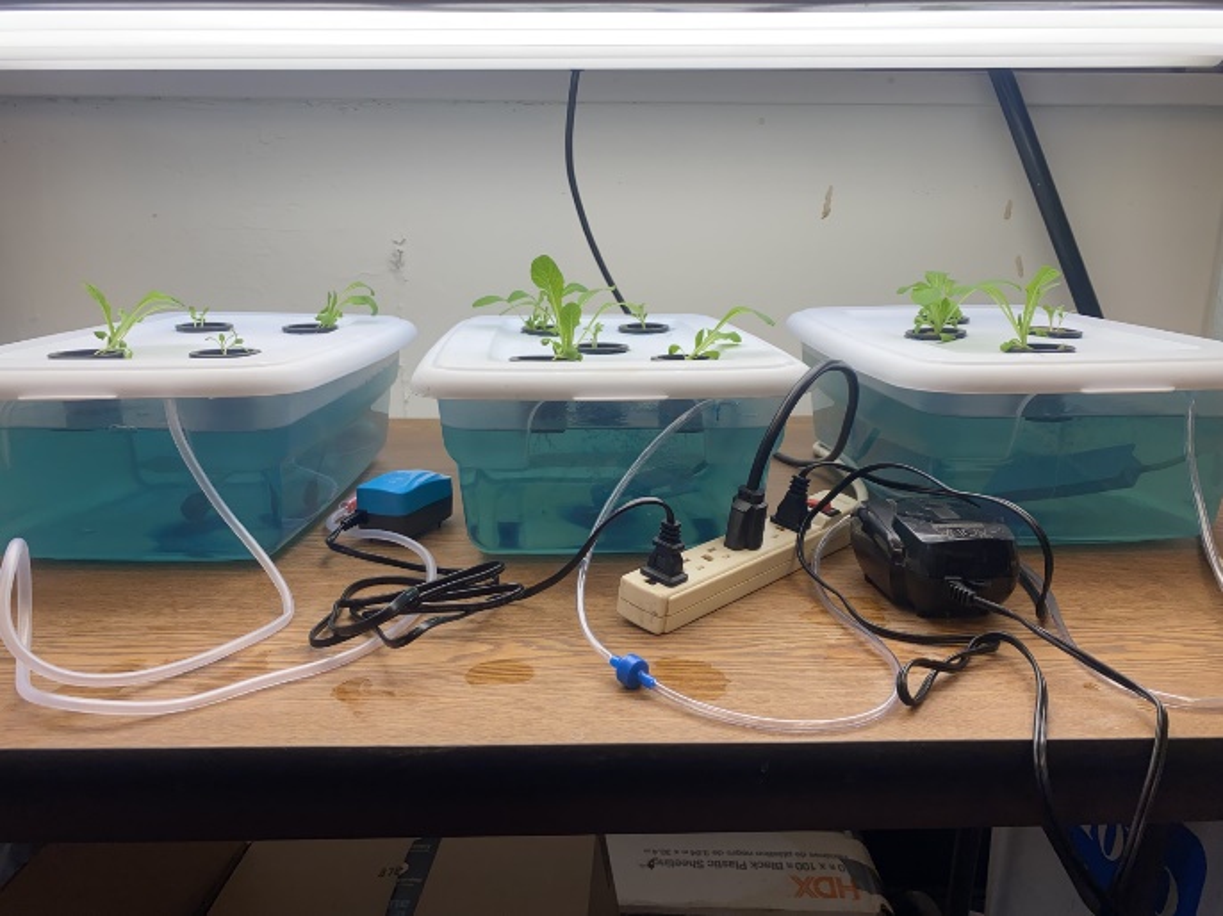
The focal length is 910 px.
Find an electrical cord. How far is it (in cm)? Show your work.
Pixel: (446, 592)
Endpoints: (311, 635), (674, 521)
Span in pixels = sqrt((674 - 311)^2 + (635 - 521)^2) = 380 px
Real span: about 27.4 cm
Distance from the camera = focal length * real span / span in pixels = 910 * 27.4 / 380 = 65.6 cm
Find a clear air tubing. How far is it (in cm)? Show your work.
Pixel: (717, 708)
Endpoints: (603, 512), (860, 726)
Span in pixels = sqrt((860 - 603)^2 + (726 - 512)^2) = 334 px
Real span: about 19.8 cm
Distance from the camera = focal length * real span / span in pixels = 910 * 19.8 / 334 = 53.9 cm
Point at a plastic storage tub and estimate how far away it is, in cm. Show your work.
Pixel: (598, 430)
Endpoints: (444, 437), (769, 419)
Span in pixels = sqrt((769 - 444)^2 + (437 - 419)^2) = 325 px
Real span: about 26.5 cm
Distance from the camera = focal length * real span / span in pixels = 910 * 26.5 / 325 = 74.2 cm
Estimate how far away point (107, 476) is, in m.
0.730
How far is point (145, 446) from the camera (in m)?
0.720
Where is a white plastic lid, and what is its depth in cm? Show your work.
Pixel: (594, 373)
Endpoints: (419, 366), (804, 366)
Span in pixels = 804 - 419 = 385 px
Real span: about 29.7 cm
Distance from the camera = focal length * real span / span in pixels = 910 * 29.7 / 385 = 70.2 cm
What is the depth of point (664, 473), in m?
0.766
